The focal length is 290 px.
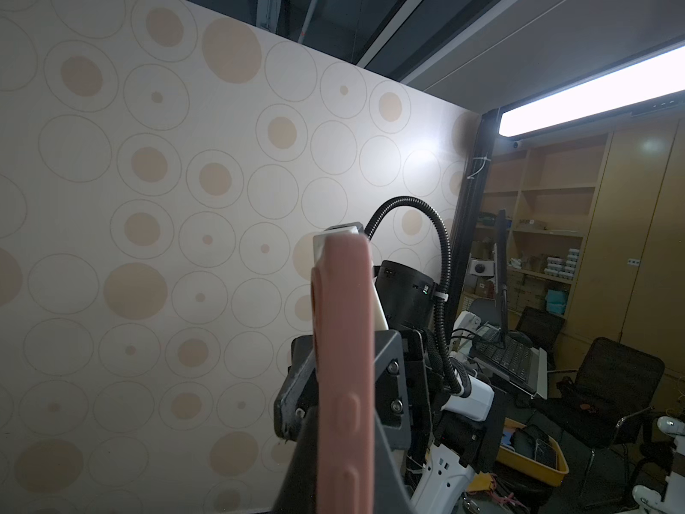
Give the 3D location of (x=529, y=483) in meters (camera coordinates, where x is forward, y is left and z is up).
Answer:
(1.051, -0.678, -0.770)

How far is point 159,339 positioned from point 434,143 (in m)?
0.726

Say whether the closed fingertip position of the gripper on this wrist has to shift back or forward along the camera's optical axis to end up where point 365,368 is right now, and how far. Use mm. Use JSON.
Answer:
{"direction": "back", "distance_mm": 36}

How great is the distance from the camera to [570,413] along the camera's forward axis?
83.14 inches

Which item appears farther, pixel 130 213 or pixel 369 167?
pixel 369 167

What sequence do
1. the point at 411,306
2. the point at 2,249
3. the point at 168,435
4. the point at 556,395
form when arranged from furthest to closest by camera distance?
the point at 556,395
the point at 168,435
the point at 2,249
the point at 411,306

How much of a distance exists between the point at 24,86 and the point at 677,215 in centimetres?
378.9

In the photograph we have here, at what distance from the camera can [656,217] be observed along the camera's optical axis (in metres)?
2.500

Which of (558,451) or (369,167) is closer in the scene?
(369,167)

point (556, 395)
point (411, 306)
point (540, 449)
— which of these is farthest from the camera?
point (556, 395)

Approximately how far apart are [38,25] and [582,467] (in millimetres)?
3257

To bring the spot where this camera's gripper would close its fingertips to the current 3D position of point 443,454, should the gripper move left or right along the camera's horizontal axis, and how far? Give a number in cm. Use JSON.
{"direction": "right", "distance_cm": 16.4}

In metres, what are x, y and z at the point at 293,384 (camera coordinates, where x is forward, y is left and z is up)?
(0.152, 0.026, -0.063)

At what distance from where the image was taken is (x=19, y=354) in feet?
1.649

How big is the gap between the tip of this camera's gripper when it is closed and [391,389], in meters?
0.092

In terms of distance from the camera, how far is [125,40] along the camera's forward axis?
486mm

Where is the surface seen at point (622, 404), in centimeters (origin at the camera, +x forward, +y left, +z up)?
(200.8, -193.2, -95.6)

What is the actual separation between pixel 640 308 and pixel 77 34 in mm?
3727

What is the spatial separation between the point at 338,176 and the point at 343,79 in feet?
0.608

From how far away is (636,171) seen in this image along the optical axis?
2.678m

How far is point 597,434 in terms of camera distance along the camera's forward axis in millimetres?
1900

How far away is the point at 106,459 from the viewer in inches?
22.48

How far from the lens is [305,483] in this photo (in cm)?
6.3

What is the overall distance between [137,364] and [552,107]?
916mm

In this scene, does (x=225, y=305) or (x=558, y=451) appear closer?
(x=225, y=305)

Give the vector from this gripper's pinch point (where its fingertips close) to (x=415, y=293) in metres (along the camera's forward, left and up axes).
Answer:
(0.188, -0.073, 0.017)

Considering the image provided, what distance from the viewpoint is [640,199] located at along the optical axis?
2617mm
